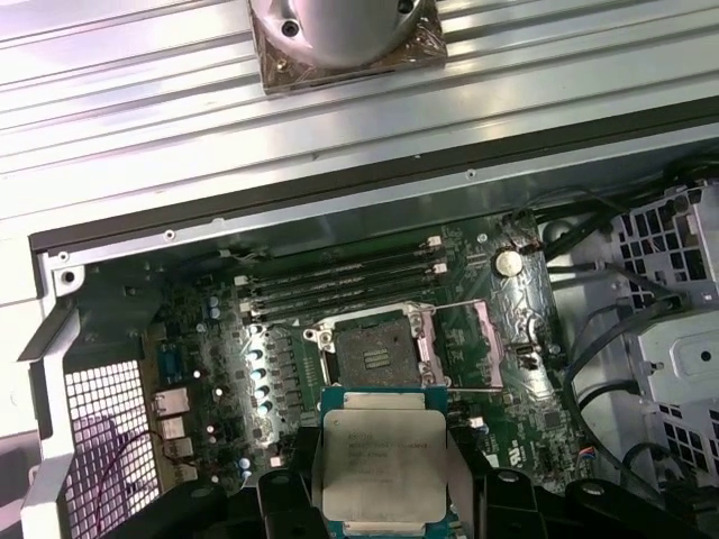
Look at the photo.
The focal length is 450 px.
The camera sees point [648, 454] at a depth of 34.5 centimeters.
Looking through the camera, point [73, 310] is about 21.5 centimeters away.
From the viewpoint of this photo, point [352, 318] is 34.2 centimeters away.
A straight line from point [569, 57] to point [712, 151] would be 15.8 centimeters long.
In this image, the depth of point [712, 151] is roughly 27.1 centimeters.
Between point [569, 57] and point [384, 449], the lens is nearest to point [384, 449].
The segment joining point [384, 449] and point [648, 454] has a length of 30.1 centimeters.
